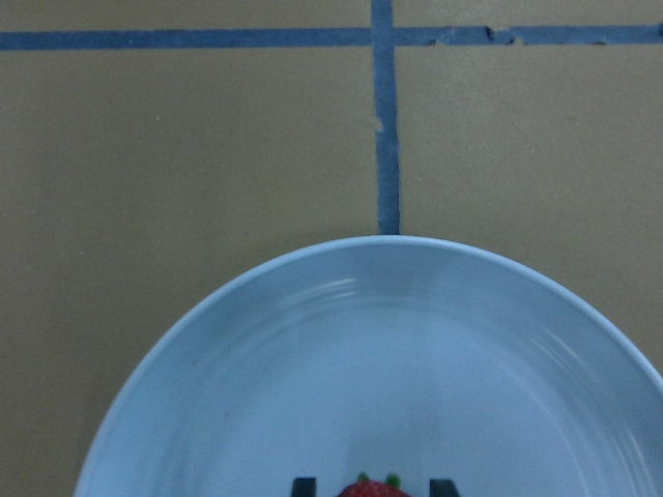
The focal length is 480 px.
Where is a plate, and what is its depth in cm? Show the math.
Position in the image: (425, 359)
Opposite edges: (369, 237), (369, 473)
Size in pixels = 473 − 237 = 236 px
Physical size ≈ 8.4 cm
Depth = focal length × physical size / size in pixels = 480 × 8.4 / 236 = 17.1 cm
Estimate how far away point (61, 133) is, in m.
0.205
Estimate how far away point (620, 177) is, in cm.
19.8
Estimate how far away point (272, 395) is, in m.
0.176
